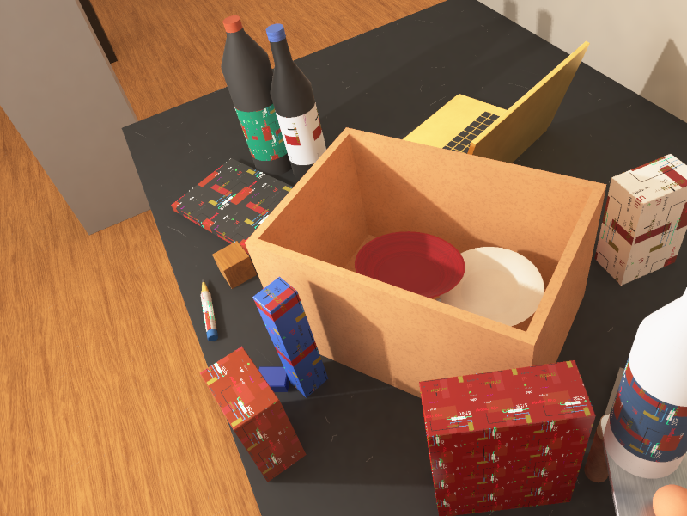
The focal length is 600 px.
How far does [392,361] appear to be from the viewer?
2.598 feet

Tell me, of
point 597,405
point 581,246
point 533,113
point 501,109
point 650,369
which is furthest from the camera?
point 501,109

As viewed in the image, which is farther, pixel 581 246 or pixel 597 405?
pixel 597 405

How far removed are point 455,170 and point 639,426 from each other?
16.30 inches

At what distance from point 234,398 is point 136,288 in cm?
157.4

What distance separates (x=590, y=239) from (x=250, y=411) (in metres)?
0.471

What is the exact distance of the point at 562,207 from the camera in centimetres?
78.2

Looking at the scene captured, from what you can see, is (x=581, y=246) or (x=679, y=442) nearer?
(x=679, y=442)

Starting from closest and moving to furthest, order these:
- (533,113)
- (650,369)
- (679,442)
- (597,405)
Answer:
(650,369), (679,442), (597,405), (533,113)

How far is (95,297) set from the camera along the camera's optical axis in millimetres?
2151

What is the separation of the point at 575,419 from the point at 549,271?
0.364 metres

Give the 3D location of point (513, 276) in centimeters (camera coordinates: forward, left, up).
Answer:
(83.4, -23.9, -2.6)

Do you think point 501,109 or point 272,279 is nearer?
point 272,279

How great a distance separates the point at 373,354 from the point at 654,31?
2.668 ft

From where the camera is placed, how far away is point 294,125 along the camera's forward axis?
1.090m

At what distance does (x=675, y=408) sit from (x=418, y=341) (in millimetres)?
288

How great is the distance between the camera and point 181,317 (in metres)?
2.019

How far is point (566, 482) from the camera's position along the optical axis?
0.658 meters

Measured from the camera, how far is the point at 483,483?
649mm

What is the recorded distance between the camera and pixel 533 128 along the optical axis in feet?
3.535

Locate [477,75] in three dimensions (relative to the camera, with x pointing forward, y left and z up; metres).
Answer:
(1.338, -0.300, 0.410)

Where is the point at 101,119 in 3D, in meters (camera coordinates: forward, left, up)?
(2.121, 0.861, 0.491)

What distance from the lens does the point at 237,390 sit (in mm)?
708
